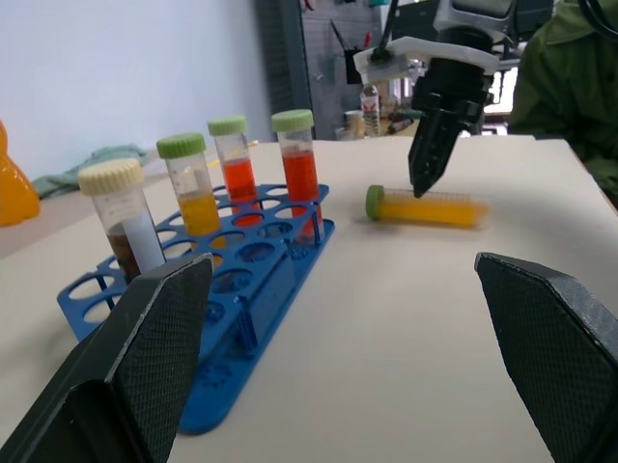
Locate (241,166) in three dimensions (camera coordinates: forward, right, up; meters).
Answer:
(0.359, -0.063, 0.062)

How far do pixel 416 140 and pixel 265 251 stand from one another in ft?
0.536

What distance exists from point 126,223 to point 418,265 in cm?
21.6

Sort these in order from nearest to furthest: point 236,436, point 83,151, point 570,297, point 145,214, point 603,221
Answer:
point 570,297, point 236,436, point 145,214, point 603,221, point 83,151

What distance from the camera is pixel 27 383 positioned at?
0.252 meters

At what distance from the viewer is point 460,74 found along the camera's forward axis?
300 millimetres

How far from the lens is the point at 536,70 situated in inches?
35.86

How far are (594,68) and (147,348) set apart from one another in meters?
1.079

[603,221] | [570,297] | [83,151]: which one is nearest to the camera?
[570,297]

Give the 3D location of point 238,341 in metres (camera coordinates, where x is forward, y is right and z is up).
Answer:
(0.242, -0.044, -0.070)

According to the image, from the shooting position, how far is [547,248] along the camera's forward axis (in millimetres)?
303

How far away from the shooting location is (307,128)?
12.76 inches

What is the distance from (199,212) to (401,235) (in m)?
0.182

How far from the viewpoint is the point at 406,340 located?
0.772ft

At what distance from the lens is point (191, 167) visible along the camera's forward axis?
0.285 metres

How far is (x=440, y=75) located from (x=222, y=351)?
0.868 feet

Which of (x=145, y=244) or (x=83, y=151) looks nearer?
(x=145, y=244)

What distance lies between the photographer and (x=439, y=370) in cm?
21.1

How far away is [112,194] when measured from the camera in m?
0.219

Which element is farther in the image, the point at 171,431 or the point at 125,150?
the point at 125,150

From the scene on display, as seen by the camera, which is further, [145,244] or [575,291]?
[145,244]

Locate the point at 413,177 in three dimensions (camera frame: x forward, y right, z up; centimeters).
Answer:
(33.6, 9.2, 4.9)

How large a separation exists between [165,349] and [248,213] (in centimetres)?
27.2
